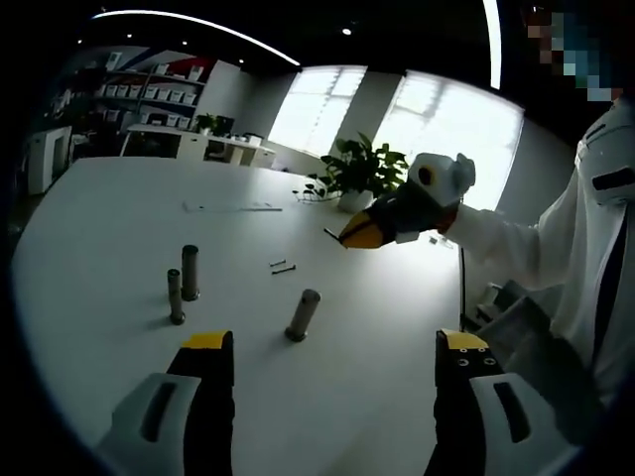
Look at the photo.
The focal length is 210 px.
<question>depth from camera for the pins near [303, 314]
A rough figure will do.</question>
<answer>Close to 0.2 m.</answer>
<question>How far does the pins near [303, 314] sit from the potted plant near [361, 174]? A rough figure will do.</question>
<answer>roughly 0.8 m</answer>
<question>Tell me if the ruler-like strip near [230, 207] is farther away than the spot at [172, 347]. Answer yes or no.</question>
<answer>yes</answer>
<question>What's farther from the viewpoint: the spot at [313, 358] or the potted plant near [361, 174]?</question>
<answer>Looks like the potted plant near [361, 174].</answer>
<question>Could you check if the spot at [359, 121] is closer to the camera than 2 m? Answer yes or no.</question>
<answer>no</answer>
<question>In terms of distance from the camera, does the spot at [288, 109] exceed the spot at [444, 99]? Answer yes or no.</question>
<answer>yes</answer>
